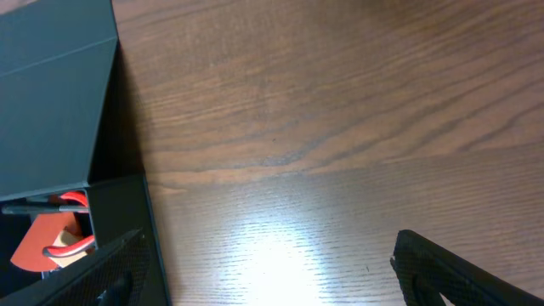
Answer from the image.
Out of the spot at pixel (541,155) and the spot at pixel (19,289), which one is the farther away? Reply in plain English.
The spot at pixel (19,289) is farther.
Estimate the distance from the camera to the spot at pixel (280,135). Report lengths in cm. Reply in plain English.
I'd estimate 29.0 cm.
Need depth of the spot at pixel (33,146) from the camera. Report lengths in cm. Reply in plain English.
Maybe 30.4 cm.
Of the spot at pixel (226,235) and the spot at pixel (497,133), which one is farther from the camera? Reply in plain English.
It's the spot at pixel (226,235).
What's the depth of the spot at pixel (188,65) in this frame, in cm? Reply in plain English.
Somewhere near 30.8 cm.
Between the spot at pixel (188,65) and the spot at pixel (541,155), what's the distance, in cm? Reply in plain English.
Somewhere around 34.7 cm.
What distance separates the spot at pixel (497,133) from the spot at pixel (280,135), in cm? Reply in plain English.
Close to 19.7 cm.
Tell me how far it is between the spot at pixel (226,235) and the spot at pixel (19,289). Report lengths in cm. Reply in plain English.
I'd say 28.5 cm.
